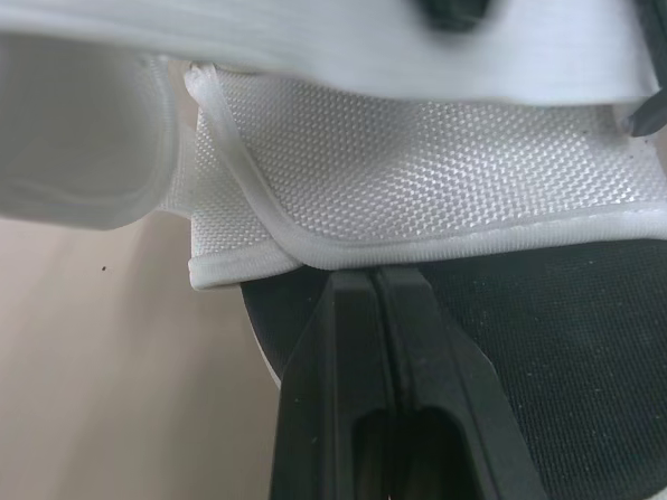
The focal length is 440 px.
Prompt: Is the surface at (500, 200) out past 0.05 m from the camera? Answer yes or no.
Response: yes

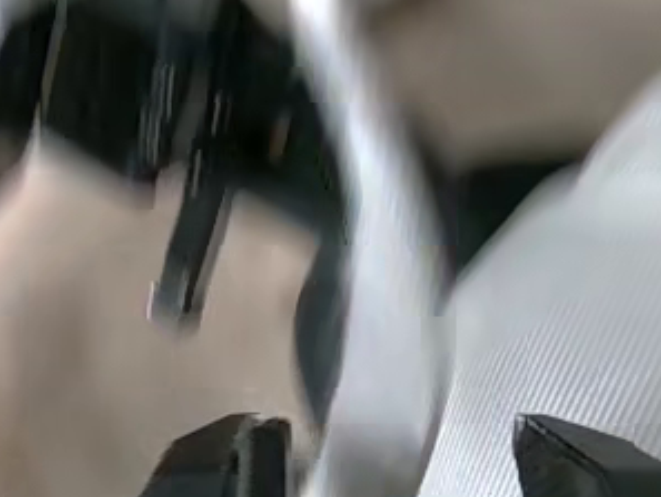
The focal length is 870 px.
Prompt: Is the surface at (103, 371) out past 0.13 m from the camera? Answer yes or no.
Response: yes

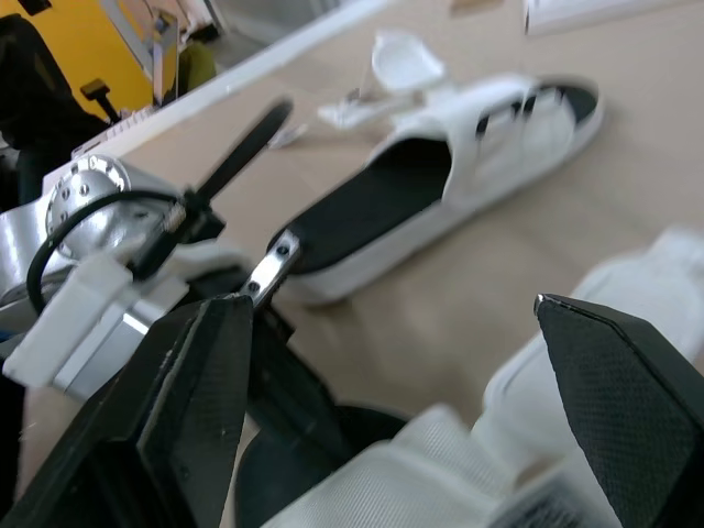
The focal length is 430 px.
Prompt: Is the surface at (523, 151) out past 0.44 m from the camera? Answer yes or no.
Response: no

